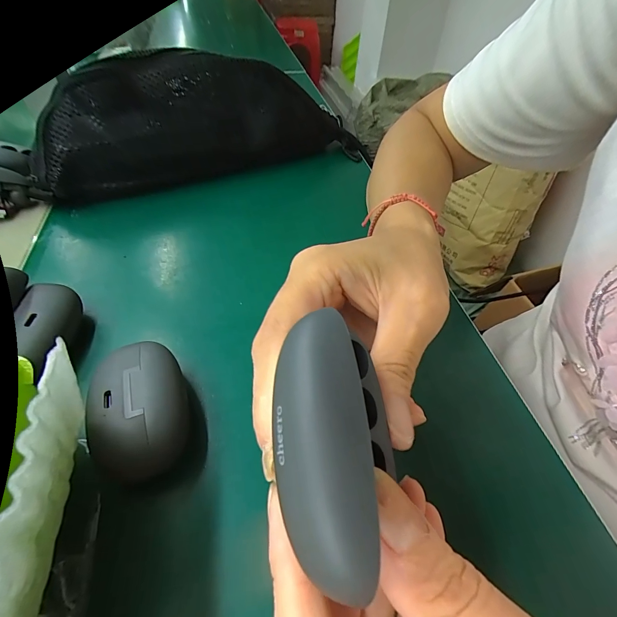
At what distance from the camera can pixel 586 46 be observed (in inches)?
7.08

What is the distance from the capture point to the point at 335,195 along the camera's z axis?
410 millimetres

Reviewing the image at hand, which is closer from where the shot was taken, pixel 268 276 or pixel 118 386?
pixel 118 386

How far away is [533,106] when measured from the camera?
21.9 cm

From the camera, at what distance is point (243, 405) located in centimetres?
18.3

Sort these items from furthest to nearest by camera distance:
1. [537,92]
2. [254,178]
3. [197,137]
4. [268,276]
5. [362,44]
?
[362,44]
[268,276]
[254,178]
[197,137]
[537,92]

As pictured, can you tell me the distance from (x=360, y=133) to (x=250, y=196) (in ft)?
3.26

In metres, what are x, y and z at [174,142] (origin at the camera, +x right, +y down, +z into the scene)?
(-0.119, -0.148, 0.299)

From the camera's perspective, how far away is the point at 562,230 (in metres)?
0.96

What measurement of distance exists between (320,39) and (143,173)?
251.1cm

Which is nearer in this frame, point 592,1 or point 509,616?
point 509,616

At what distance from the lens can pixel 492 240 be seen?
0.92 metres

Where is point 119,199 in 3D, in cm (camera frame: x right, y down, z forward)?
(-16.9, -9.8, 30.1)

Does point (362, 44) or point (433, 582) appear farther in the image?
point (362, 44)

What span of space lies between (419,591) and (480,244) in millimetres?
1007

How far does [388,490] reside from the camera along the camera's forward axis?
0.09 meters

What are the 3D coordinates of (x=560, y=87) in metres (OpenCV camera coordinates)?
(0.151, -0.132, 0.201)

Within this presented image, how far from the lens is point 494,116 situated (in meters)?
0.24

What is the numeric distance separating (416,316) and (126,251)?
1.026ft

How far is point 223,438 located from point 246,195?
0.27 meters

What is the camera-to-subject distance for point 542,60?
0.20 metres

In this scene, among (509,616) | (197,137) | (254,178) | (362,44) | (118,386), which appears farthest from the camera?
(362,44)

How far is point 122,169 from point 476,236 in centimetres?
91.0
